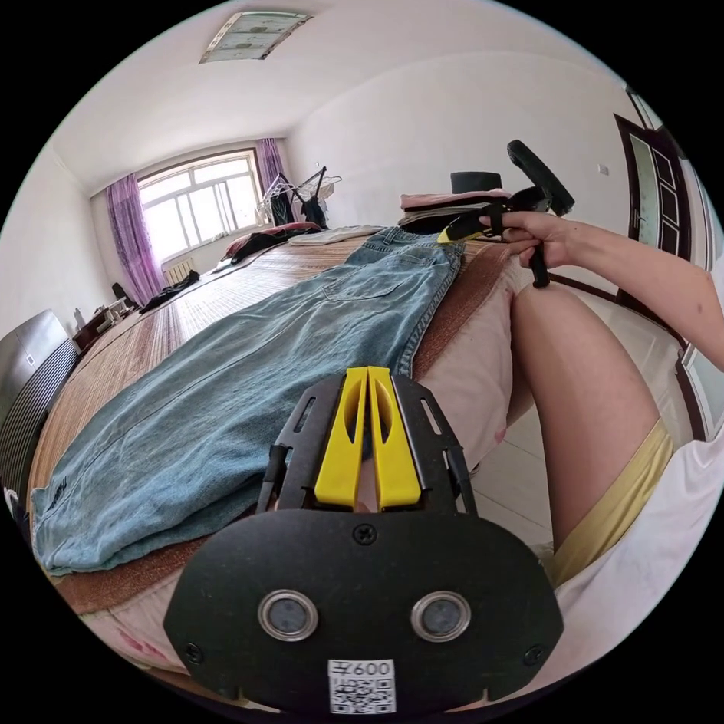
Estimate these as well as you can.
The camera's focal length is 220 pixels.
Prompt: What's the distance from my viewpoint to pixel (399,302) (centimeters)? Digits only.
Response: 35.7

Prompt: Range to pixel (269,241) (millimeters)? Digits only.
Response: 1440

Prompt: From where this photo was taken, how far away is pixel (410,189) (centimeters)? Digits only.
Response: 238.1

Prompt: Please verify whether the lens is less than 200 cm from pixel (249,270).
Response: Yep

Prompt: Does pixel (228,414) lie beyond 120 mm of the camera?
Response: Yep

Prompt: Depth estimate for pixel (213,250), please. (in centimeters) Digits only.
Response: 358.5

